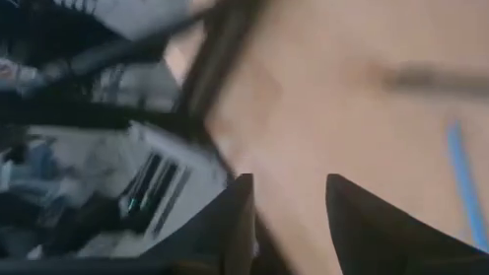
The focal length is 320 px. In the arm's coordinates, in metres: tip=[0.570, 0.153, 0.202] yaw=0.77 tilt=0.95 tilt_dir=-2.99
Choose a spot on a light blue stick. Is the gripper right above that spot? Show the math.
Light blue stick: pixel (466, 186)
Going straight down, the gripper lands at: (481, 183)
Offset right in the image ≈ -0.010 m
Offset up in the image ≈ -0.002 m
Image right, in the arm's axes = (cos(yaw), sin(yaw)) = (cos(0.77), sin(0.77)) = (0.718, 0.696)
Image up, in the arm's axes = (-sin(yaw), cos(yaw)) = (-0.696, 0.718)
Move = offset right · image right + offset up · image up = -0.010 · (0.718, 0.696) + (-0.002) · (-0.696, 0.718) = (-0.006, -0.008) m
Goal = tip + move = (0.570, 0.153) + (-0.006, -0.008) = (0.564, 0.145) m
Length of the move = √((-0.006)² + (-0.008)²) = 0.010 m
Lined up (within 0.02 m)? 0.010 < 0.02, so yes
